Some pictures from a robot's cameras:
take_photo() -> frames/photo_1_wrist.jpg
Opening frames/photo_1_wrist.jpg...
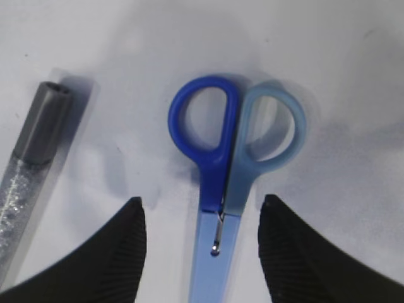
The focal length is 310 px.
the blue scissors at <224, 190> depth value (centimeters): 13
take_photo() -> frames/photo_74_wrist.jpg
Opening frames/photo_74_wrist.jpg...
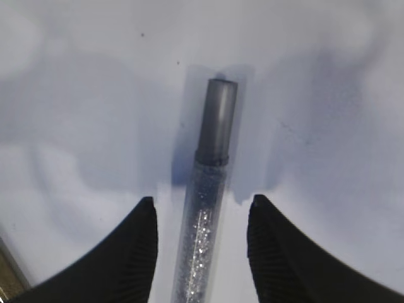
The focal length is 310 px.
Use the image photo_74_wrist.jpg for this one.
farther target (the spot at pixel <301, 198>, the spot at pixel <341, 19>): spot at pixel <301, 198>
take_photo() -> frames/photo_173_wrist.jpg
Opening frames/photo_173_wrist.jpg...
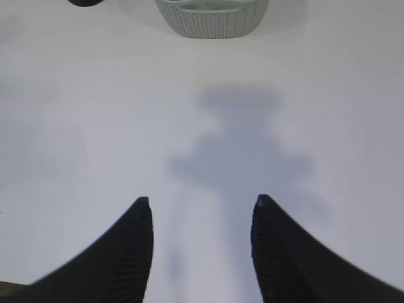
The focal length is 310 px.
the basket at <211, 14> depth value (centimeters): 38
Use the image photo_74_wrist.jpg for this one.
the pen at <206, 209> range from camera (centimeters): 13
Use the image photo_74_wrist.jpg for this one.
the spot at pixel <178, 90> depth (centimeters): 13
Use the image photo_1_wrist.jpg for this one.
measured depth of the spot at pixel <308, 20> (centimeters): 11
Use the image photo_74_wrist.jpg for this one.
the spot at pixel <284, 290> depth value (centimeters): 8
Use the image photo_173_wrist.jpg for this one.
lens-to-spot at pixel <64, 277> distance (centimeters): 7
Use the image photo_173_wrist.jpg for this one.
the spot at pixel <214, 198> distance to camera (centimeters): 38
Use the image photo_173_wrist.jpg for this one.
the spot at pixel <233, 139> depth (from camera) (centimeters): 40
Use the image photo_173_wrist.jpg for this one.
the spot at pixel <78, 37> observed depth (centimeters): 46
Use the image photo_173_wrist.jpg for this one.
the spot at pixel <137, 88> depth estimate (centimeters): 43
